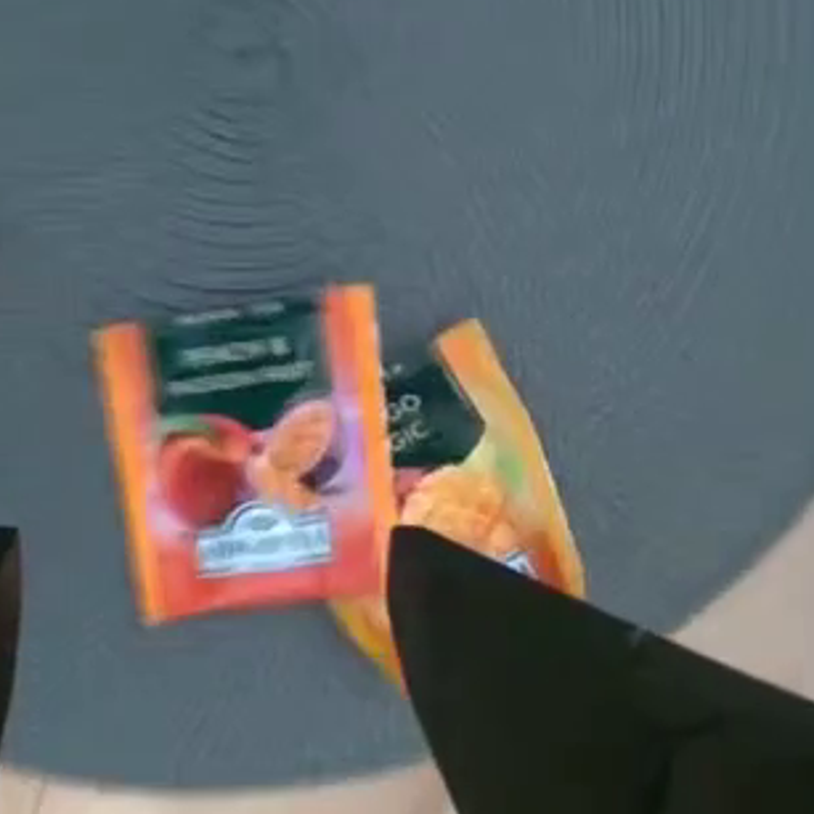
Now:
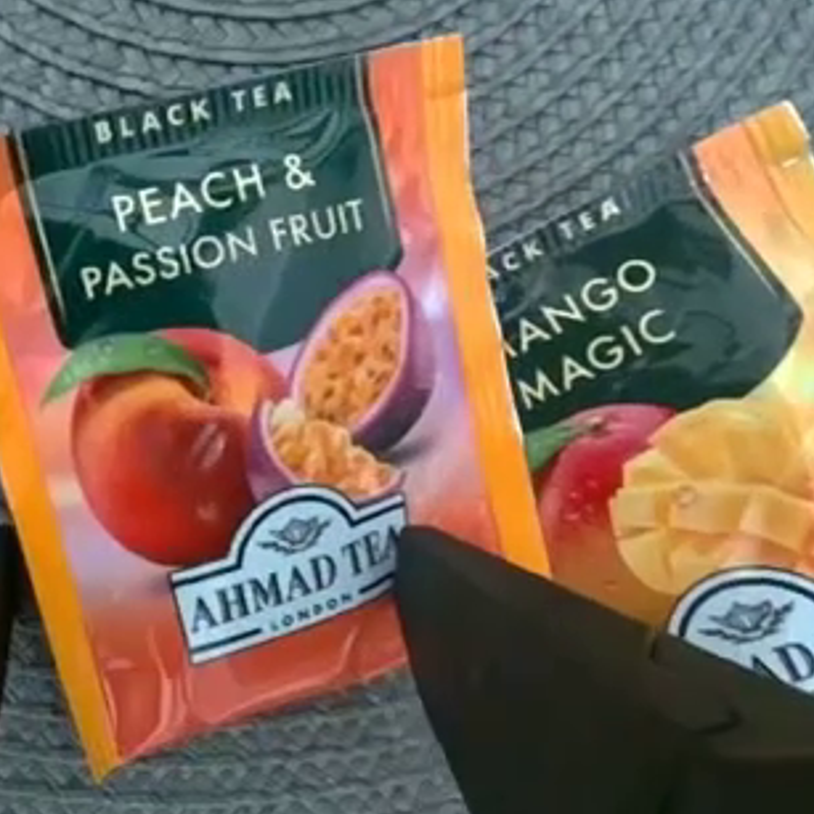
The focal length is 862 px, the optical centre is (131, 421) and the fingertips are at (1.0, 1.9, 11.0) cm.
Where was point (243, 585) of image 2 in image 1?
[231, 542]
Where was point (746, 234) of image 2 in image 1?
[462, 384]
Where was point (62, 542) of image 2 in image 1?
[147, 510]
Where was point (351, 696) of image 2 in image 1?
[291, 603]
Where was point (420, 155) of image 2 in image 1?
[349, 345]
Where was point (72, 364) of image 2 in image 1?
[160, 426]
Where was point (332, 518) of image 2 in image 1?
[281, 518]
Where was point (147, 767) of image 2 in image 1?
[180, 622]
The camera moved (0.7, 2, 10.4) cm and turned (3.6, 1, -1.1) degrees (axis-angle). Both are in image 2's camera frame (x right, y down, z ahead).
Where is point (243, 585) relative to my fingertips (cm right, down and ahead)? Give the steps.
Match in image 1: (231, 542)
Lens distortion: small, but there's too little parallax to triangulate reliably
Depth ≈ 10.1 cm
Right of the camera = (x − centre x) × depth / focal length = (243 − 131) × 10.1 / 862 = 1.3 cm
Down from the camera = (y − centre y) × depth / focal length = (585 − 421) × 10.1 / 862 = 1.9 cm
From the fingertips = (right, down, depth) − fingertips = (1.3, 1.9, 10.1) − (1.0, 1.9, 11.0) = (0.3, 0.0, -0.9) cm
Between the fingers? yes
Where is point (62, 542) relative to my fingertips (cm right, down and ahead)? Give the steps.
Match in image 1: (147, 510)
Lens distortion: small
With the camera's turn undone = (147, 510) rotated by (-3.6, -1, 1.1) degrees = (130, 565)
Parallax in x = 130 − 62 = 68 px
Pixels from centre = 130 − 131 = -1 px
Depth = (focal length × move right − pixels from centre × move ahead) / parallax = (862 × 0.7 − (-1) × 10.4) / 68 = (603.4 − (-10.4)) / 68 = 613.8 / 68 = 9.0 cm
Right of the camera = (x − centre x) × depth / focal length = (62 − 131) × 9.0 / 862 = -0.7 cm
Down from the camera = (y − centre y) × depth / focal length = (542 − 421) × 9.0 / 862 = 1.3 cm
From the fingertips = (right, down, depth) − fingertips = (-0.7, 1.3, 9.0) − (1.0, 1.9, 11.0) = (-1.7, -0.6, -2.0) cm
Between the fingers? maybe
